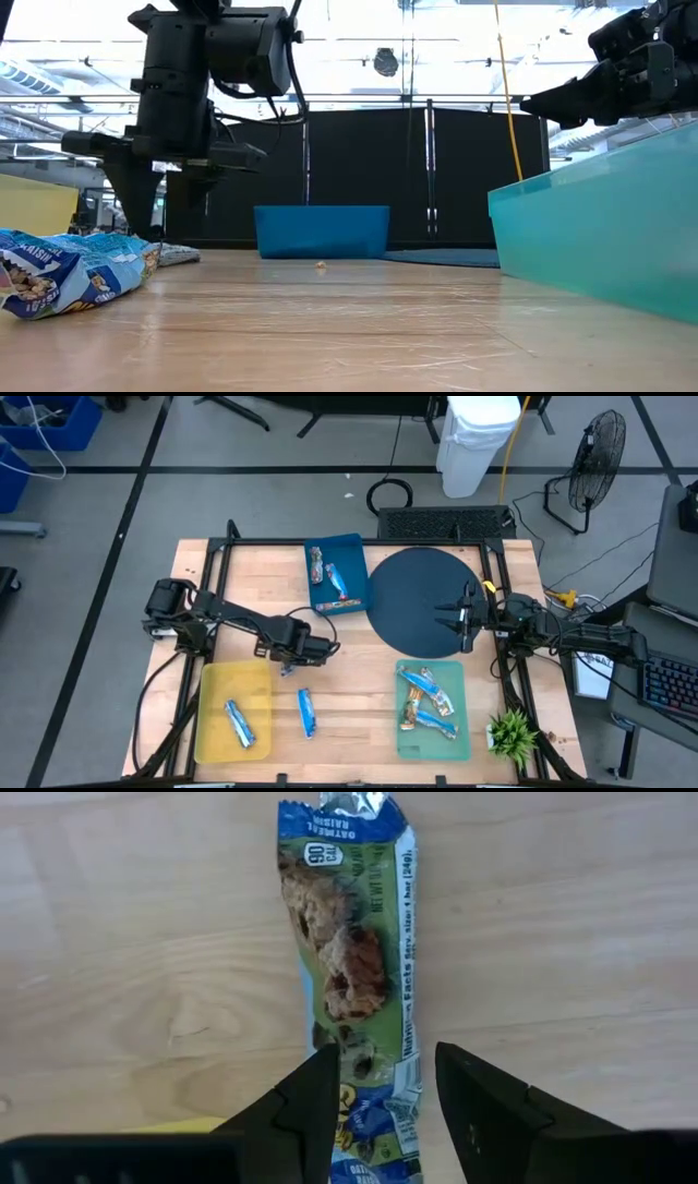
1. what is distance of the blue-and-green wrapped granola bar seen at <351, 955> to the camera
10.2 cm
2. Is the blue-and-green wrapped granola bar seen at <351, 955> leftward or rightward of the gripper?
Left
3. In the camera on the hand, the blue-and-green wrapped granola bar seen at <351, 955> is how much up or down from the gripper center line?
Up 3.0 cm
